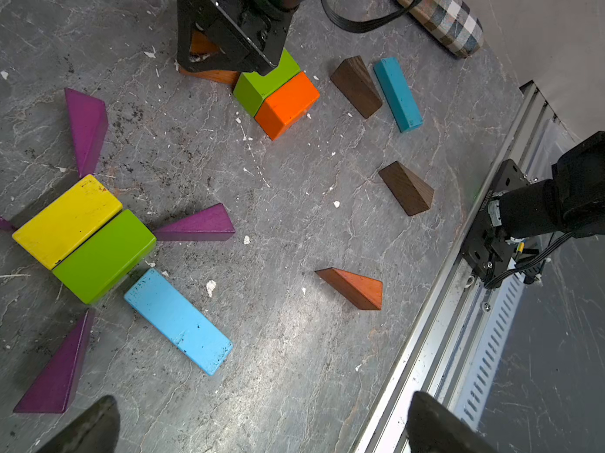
in-plane offset from the gripper's centerline to the teal-blue bar at column 397, row 94 - Right by 17 cm; up by 9 cm.
the light-blue wooden bar at column 178, row 321 offset left or right of the fingertips - Left by 6 cm.
camera depth of the light-blue wooden bar at column 178, row 321 - 22 cm.
the teal-blue bar at column 397, row 94 along-axis offset from the fingertips - 34 cm.
